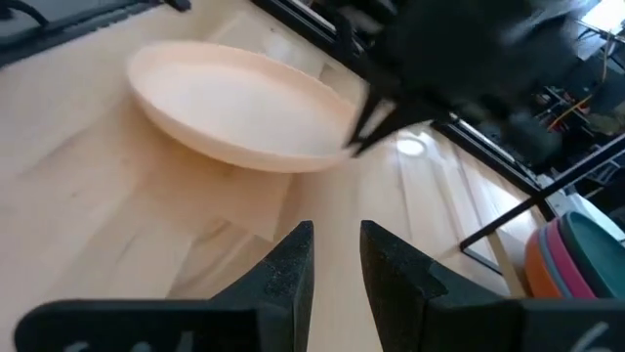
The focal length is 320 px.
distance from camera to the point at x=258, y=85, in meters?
Roughly 0.318 meters.

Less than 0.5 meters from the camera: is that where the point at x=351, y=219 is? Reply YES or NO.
YES

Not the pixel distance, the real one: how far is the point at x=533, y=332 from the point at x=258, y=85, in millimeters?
Close to 314 millimeters.

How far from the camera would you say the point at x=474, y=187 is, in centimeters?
Roughly 50.6 centimeters.

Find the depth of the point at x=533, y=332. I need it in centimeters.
3.4 centimeters or so.

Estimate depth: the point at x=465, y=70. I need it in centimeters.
Depth: 16.7 centimeters.

